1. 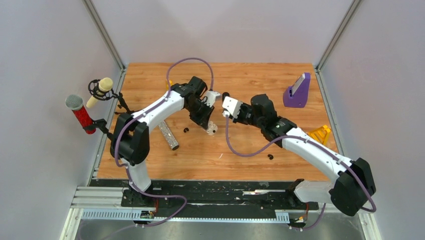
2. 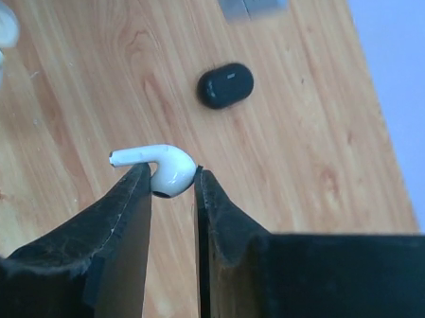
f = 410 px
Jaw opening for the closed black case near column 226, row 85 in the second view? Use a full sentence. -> A gripper closing on the closed black case near column 226, row 85 in the second view needs an opening of about 3.9 cm.
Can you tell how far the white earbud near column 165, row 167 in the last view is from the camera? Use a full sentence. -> By my estimate, the white earbud near column 165, row 167 in the last view is 13.9 cm from the camera.
